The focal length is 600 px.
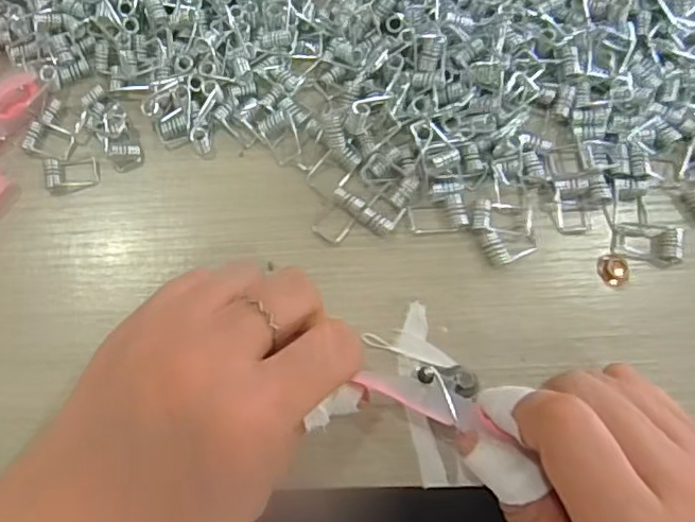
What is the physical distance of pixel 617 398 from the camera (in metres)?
0.211

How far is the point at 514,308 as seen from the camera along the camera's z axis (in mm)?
262

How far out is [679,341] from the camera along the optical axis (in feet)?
0.881

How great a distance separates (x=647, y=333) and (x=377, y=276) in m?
0.105

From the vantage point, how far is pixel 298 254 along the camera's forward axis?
25.3 cm

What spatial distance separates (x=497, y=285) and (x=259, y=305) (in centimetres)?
11.0

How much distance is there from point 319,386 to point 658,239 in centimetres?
16.0

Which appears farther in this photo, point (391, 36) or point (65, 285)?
point (391, 36)

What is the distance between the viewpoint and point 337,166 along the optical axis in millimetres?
264

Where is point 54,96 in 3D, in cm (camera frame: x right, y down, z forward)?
(-13.6, -7.6, 25.3)

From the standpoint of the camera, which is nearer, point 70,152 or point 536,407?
point 536,407

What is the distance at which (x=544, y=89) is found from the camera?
0.903ft

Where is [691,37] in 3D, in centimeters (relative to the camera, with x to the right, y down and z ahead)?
(14.9, -10.1, 28.9)

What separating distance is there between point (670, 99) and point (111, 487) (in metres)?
0.270

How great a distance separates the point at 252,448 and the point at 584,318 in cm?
14.9

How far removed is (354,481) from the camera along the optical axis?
238 millimetres

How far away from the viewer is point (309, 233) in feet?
0.840

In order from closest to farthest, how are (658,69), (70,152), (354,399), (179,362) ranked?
(179,362) → (354,399) → (70,152) → (658,69)

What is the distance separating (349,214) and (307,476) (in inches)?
4.02

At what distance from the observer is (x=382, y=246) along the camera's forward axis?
25.9cm

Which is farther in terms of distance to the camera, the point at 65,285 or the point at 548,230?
the point at 548,230

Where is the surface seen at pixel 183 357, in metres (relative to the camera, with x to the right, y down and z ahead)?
(-0.051, 0.029, 0.184)

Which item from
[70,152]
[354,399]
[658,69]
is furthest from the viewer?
[658,69]
